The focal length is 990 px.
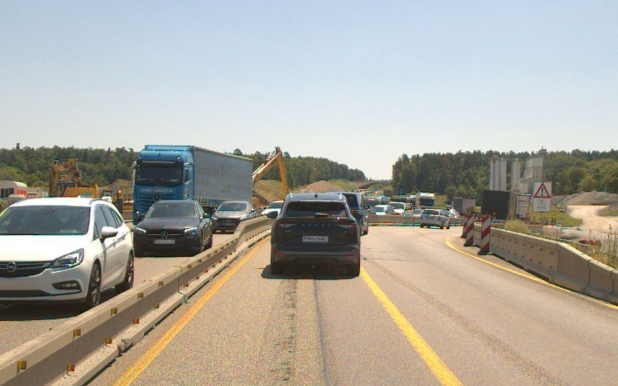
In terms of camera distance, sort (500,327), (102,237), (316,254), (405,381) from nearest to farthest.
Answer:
(405,381) → (500,327) → (102,237) → (316,254)

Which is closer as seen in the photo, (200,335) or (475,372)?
(475,372)

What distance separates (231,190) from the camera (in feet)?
190

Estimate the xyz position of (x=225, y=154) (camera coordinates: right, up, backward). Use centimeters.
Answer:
(-474, 210, -5664)

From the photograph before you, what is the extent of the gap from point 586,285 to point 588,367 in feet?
29.2

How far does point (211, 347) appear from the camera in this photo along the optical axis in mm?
10120

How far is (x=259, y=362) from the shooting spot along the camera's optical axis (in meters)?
9.20

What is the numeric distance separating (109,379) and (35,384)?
1755 mm

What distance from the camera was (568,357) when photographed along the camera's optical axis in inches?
392

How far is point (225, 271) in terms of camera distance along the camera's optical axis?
20496 mm

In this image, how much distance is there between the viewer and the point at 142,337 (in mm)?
10575

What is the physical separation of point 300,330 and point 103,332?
2.98 m

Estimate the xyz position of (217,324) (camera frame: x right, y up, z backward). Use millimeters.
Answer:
(-1102, -1517, -11985)

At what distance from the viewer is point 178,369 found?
8861 mm

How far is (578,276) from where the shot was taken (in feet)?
61.7

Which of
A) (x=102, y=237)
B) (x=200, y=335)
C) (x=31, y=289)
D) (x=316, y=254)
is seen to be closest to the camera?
(x=200, y=335)

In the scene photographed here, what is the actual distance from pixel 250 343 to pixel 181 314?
9.28 feet

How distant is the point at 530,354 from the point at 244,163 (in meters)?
51.5

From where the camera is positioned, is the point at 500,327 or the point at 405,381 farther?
the point at 500,327

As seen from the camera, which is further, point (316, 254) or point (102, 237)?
point (316, 254)

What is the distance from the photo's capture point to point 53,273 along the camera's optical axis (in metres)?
13.0

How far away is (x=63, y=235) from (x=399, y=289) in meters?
6.07

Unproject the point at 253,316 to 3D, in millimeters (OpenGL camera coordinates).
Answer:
(-719, -1526, -12813)
